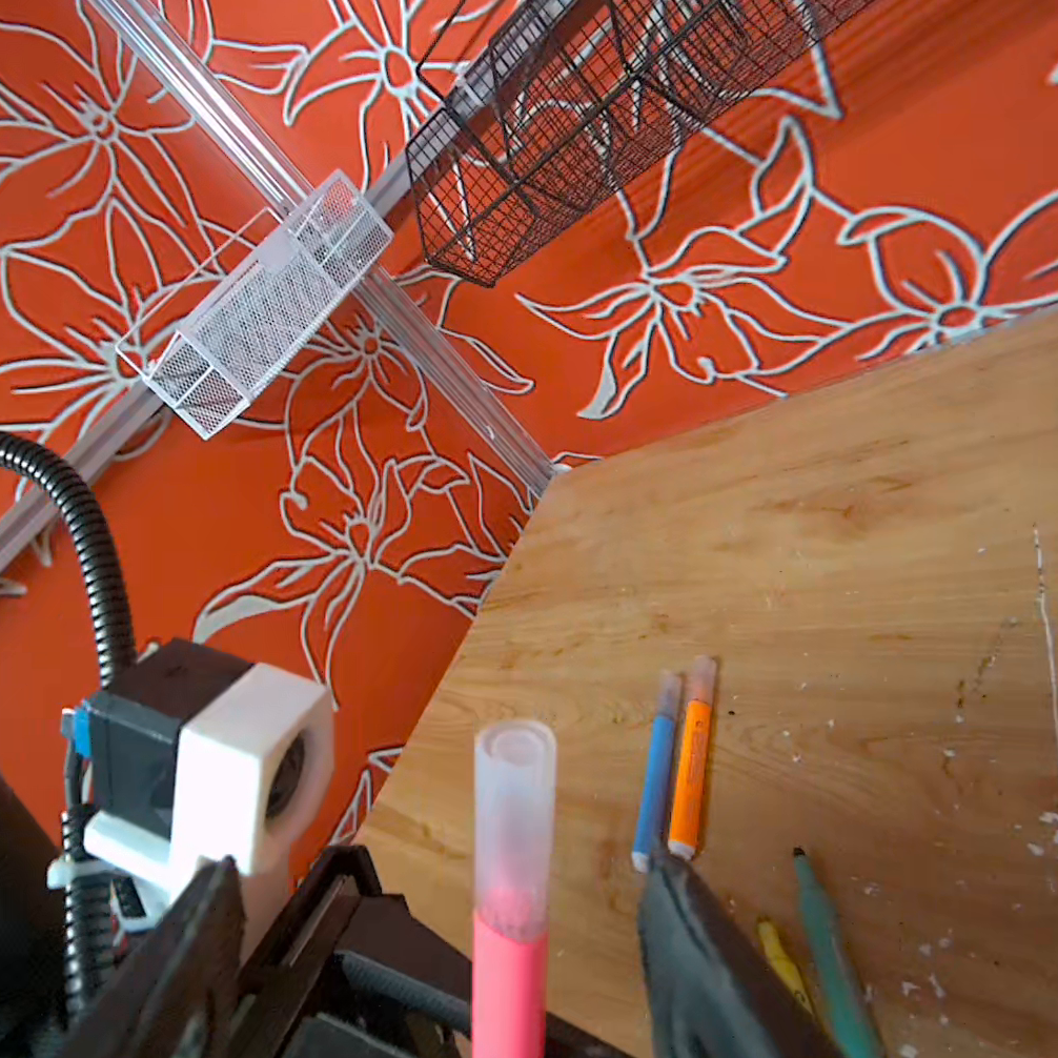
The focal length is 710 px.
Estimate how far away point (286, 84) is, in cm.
75.5
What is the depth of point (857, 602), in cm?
45.5
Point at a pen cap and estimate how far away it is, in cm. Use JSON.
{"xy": [511, 748], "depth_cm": 12.7}
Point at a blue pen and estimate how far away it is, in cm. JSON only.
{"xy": [672, 682], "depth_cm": 52.0}
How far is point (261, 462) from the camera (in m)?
0.780
